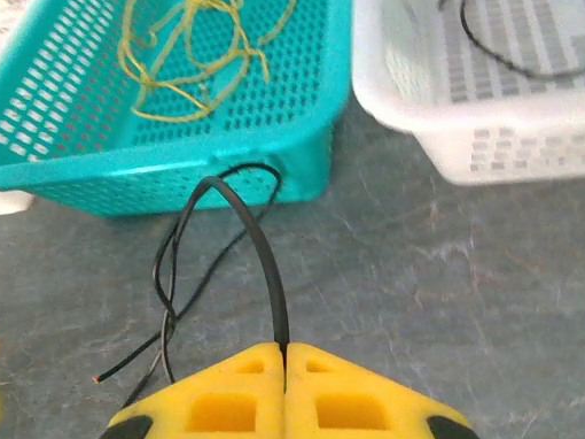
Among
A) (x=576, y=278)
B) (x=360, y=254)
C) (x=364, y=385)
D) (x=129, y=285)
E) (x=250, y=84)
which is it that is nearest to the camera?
(x=364, y=385)

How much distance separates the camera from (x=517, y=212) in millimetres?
258

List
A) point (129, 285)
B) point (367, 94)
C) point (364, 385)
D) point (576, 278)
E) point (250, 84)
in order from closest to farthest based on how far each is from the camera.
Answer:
point (364, 385), point (367, 94), point (576, 278), point (129, 285), point (250, 84)

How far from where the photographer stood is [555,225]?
24.8 cm

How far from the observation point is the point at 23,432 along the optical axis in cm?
28.5

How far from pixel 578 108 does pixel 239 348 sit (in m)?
0.209

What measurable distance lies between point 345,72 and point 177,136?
0.690ft

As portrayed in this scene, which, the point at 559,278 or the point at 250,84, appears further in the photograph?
the point at 250,84

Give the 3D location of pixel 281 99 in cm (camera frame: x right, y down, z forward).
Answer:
(-0.9, -9.7, 35.8)

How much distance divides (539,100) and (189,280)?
22.9 cm

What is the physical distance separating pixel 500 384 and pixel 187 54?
14.85 inches

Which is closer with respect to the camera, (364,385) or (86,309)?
(364,385)

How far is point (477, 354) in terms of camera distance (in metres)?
0.229

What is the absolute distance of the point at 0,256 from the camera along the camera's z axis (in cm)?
37.3

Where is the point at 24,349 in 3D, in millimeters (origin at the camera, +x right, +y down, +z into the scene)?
(-189, 92, 317)

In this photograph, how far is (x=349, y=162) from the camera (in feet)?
1.021

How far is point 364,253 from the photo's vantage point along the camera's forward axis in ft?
0.902

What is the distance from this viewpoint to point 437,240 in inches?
10.41

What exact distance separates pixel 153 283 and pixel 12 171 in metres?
0.113

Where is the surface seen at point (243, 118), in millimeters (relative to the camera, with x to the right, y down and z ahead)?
(-39, -81, 359)

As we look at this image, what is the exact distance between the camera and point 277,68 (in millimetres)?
383

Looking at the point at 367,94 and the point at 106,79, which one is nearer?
the point at 367,94

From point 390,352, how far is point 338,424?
7.01 inches
